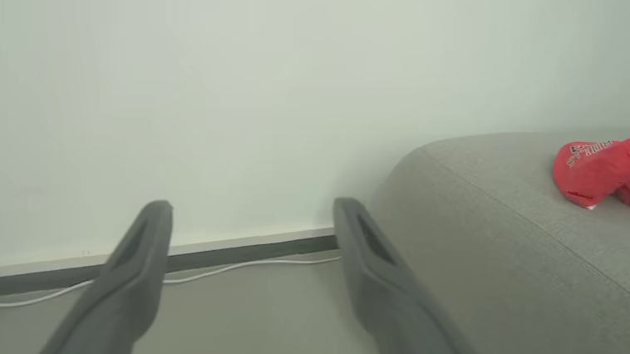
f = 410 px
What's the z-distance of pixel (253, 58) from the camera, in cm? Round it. about 67 cm
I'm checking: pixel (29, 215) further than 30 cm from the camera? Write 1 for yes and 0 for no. 1
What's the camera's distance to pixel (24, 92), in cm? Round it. about 54 cm
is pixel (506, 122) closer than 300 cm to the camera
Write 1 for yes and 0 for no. 1
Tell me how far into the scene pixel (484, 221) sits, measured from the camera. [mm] about 591 mm
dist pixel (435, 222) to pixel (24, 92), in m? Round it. about 0.65 m
